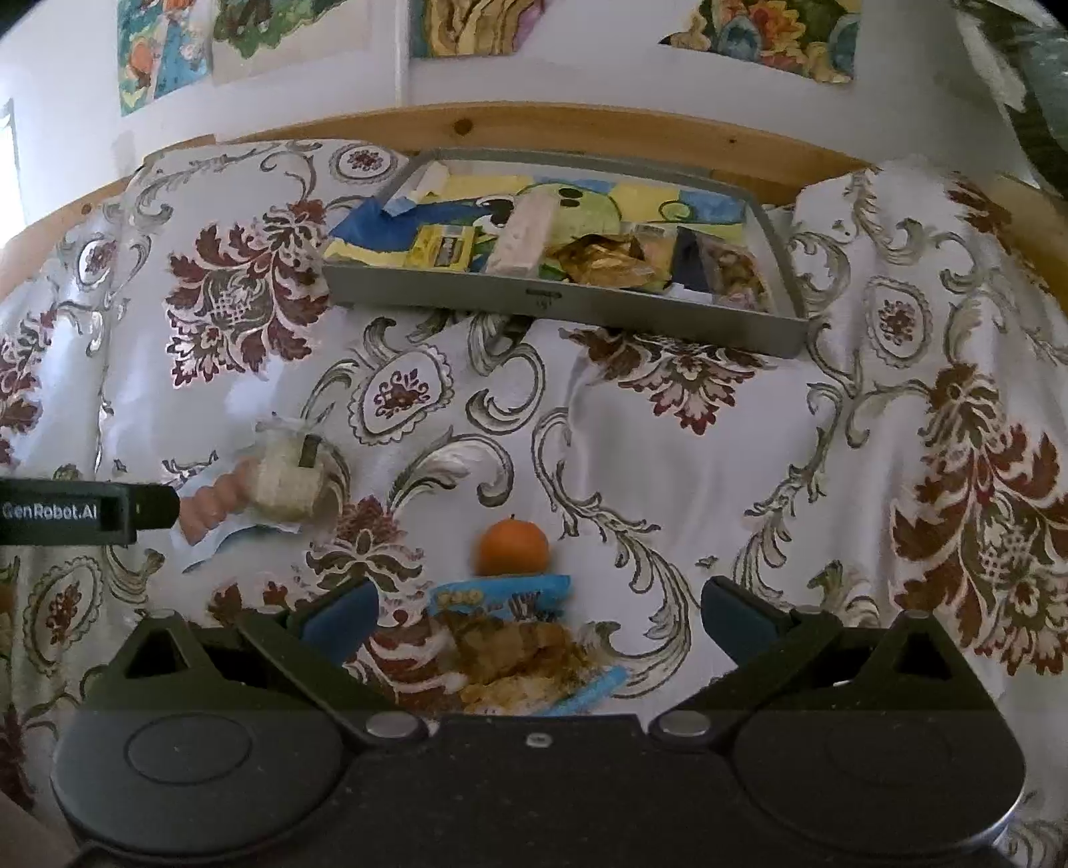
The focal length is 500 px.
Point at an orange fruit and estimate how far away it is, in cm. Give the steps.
Location: (513, 547)
Edges: (476, 546), (548, 544)
Apparent span = √((548 − 476)² + (546 − 544)²) = 72 px
True span ≈ 3.8 cm
Distance = focal length × true span ÷ apparent span = 500 × 3.8 ÷ 72 = 26.4 cm
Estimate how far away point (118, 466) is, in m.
0.247
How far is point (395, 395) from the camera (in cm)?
31.5
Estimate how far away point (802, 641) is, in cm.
7.4
